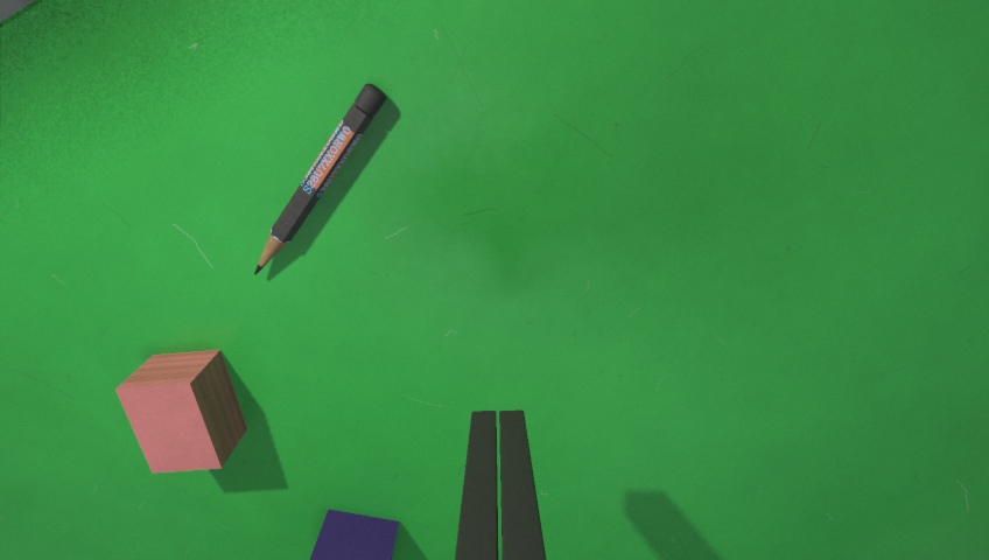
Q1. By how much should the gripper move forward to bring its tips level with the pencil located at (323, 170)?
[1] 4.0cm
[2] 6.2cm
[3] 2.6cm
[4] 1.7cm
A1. [2]

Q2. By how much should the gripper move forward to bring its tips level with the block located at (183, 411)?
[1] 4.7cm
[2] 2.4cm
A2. [1]

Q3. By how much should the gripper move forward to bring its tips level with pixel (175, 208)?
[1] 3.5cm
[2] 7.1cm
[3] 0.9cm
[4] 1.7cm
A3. [2]

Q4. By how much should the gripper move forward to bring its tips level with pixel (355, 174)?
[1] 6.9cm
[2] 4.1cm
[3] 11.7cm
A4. [1]

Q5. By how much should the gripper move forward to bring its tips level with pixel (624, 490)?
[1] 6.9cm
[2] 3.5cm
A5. [1]

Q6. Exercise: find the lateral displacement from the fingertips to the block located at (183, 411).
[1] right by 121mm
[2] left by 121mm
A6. [2]

